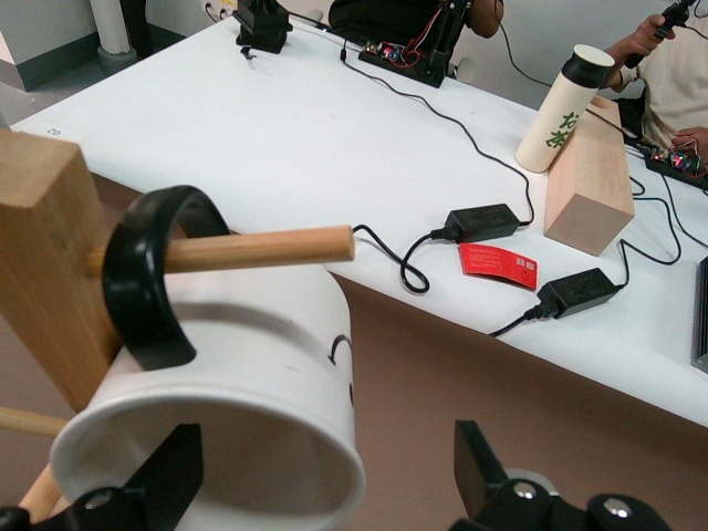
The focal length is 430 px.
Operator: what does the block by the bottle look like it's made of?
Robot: Light-coloured wood
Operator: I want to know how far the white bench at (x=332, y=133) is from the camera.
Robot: 73.9 cm
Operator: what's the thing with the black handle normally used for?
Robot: Drinking hot drinks
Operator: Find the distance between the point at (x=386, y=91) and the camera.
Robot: 87.7 cm
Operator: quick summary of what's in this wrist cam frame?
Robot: A white mug with a black handle hangs on a wooden peg in front of a white table holding power adapters, cables, a bottle and a wooden block, with people working at the far side.
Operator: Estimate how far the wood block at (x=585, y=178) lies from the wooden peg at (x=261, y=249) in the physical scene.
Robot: 65.8 cm
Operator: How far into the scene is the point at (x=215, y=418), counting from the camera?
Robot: 16.8 cm
